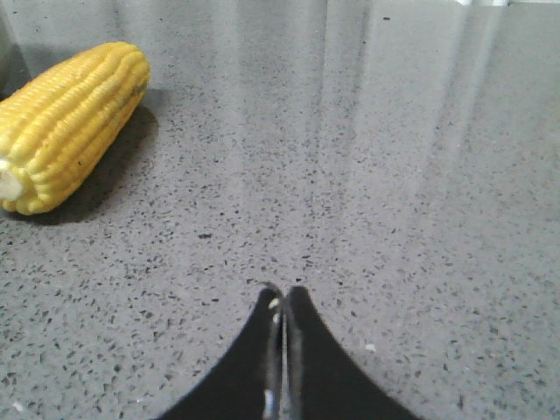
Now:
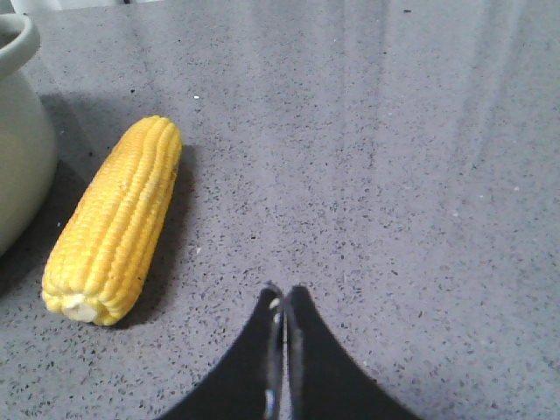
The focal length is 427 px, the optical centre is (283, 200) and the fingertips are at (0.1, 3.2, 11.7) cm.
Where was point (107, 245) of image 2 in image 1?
[47, 115]
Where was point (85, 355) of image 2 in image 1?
[0, 246]
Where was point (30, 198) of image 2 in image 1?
out of view
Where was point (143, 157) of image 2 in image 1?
[104, 62]
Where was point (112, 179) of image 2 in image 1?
[66, 70]
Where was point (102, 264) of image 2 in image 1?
[38, 129]
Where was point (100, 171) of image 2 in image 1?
[54, 66]
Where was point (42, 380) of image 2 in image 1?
out of view
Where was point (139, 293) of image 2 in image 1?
[77, 184]
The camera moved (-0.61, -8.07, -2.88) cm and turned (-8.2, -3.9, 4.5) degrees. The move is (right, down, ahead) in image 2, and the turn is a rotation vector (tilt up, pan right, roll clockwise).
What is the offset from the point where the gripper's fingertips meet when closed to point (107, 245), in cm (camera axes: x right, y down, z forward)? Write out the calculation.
Match in image 1: (47, 115)
Lens distortion: small
Corrected for the turn = (47, 115) rotated by (8.2, 3.9, -4.5) degrees = (68, 72)
Disparity in y = 72 - 245 = -173 px
Pixels from centre = 72 - 200 = -128 px
Depth = (focal length * move down - pixels from centre * move ahead) / disparity = (427 * (-8.07) - (-128) * (-2.88)) / (-173) = (-3445.89 - 368.64) / (-173) = -3814.53 / (-173) = 22.0 cm
Right of the camera = (x - centre x) * depth / focal length = (107 - 283) * 22.0 / 427 = -9.1 cm
Down from the camera = (y - centre y) * depth / focal length = (245 - 200) * 22.0 / 427 = 2.3 cm
Offset = (right, down, depth) - fingertips = (-9.1, 2.3, 22.0) - (0.1, 3.2, 11.7) = (-9.2, -0.9, 10.3) cm
Would the fingertips close on that exact spot? no
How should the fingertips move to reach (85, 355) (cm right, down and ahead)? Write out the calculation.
Match in image 1: (0, 246)
Lens distortion: small
Corrected for the turn = (0, 246) rotated by (8.2, 3.9, -4.5) degrees = (44, 204)
Disparity in y = 204 - 355 = -151 px
Pixels from centre = 204 - 200 = 4 px
Depth = (focal length * move down - pixels from centre * move ahead) / disparity = (427 * (-8.07) - 4 * (-2.88)) / (-151) = (-3445.89 - (-11.52)) / (-151) = -3434.37 / (-151) = 22.7 cm
Right of the camera = (x - centre x) * depth / focal length = (85 - 283) * 22.7 / 427 = -10.5 cm
Down from the camera = (y - centre y) * depth / focal length = (355 - 200) * 22.7 / 427 = 8.2 cm
Offset = (right, down, depth) - fingertips = (-10.5, 8.2, 22.7) - (0.1, 3.2, 11.7) = (-10.6, 5.0, 11.0) cm
Would the fingertips close on that exact spot? no
